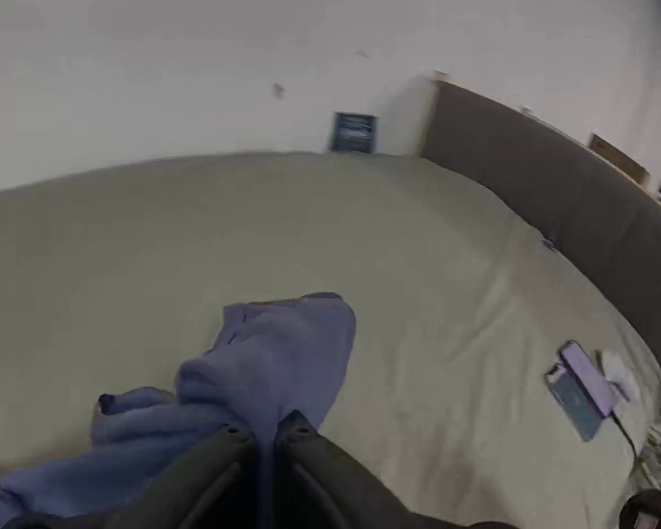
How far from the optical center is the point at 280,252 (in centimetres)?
52.9

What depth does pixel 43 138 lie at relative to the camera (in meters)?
0.578

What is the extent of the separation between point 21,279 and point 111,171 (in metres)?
0.420

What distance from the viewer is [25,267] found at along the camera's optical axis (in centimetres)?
35.5

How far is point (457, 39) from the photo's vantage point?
1.059 metres

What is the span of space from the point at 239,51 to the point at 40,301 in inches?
31.24

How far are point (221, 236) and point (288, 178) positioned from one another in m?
0.309

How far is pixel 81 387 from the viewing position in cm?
25.9

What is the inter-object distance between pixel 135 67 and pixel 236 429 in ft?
2.962

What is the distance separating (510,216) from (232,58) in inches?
34.83

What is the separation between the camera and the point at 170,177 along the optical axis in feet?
2.208

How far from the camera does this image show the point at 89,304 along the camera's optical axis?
346mm

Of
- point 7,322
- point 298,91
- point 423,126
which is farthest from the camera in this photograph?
point 423,126

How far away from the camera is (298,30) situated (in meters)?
0.790

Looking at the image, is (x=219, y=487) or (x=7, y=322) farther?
(x=7, y=322)

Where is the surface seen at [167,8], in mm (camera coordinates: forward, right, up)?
(575, -372, 658)

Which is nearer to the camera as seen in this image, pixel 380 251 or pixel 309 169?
pixel 380 251

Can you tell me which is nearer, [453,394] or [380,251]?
[453,394]

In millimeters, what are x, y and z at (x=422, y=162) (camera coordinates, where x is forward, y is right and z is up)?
(1115, 339, 364)

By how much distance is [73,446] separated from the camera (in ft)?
0.690

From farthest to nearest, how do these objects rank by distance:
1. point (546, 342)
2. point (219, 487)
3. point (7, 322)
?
point (546, 342)
point (7, 322)
point (219, 487)

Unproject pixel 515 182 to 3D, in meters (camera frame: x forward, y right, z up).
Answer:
(0.867, 0.564, 0.245)

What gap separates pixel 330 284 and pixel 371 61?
2.861 feet
